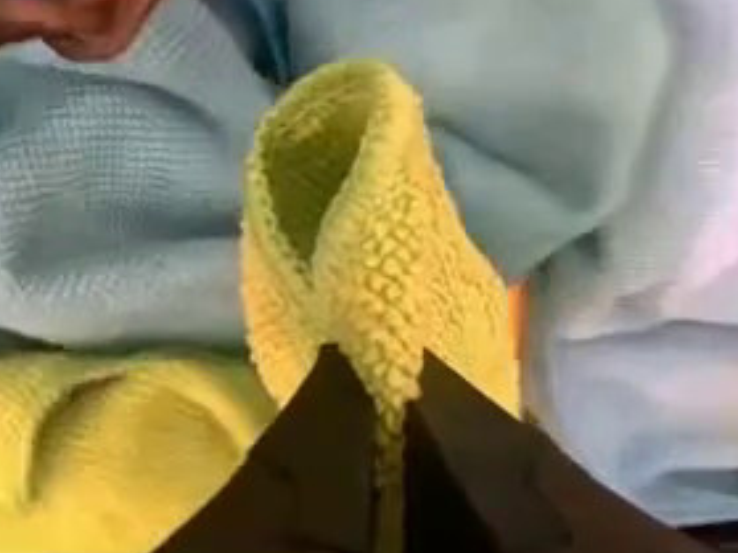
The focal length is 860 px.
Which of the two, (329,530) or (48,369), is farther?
(48,369)

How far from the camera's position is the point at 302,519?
0.063 metres

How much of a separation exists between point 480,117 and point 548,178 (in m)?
0.021

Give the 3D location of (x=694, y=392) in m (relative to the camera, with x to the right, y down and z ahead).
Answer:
(0.093, 0.033, 0.258)

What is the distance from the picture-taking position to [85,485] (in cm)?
17.5

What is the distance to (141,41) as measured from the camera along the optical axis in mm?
153

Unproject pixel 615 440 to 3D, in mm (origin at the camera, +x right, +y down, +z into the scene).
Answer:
(73, 49, 266)

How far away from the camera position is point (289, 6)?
17.8 cm

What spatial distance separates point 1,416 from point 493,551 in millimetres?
132

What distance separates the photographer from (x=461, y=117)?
0.185 meters

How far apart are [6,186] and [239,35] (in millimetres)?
54

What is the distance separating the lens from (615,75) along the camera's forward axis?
183 mm

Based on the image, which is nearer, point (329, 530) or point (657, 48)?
point (329, 530)

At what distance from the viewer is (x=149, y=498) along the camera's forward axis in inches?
6.88

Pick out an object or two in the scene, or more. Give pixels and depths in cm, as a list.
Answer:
- yellow-green towel (337, 220): 10.5 cm

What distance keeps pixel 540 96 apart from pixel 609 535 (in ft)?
0.442

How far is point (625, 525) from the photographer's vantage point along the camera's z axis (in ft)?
0.210

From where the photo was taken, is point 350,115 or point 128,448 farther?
point 128,448
